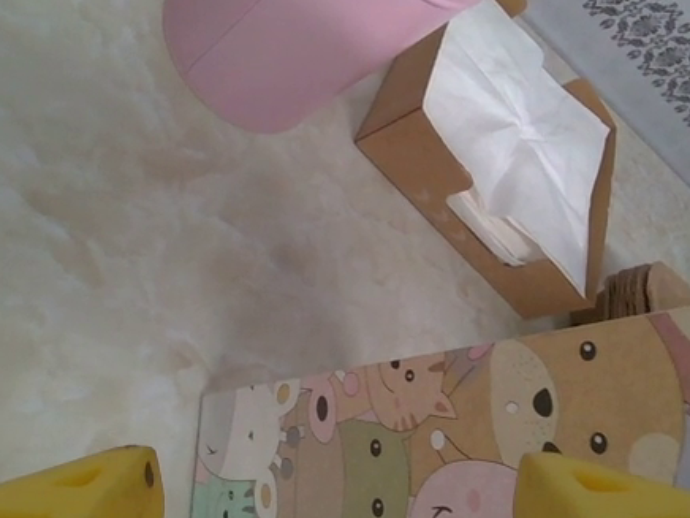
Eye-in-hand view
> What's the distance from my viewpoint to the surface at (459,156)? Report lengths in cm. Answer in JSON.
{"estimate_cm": 40.1}
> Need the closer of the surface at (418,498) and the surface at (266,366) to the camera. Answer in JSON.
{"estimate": "surface at (418,498)"}
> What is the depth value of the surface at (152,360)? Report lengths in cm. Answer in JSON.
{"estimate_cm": 28.3}
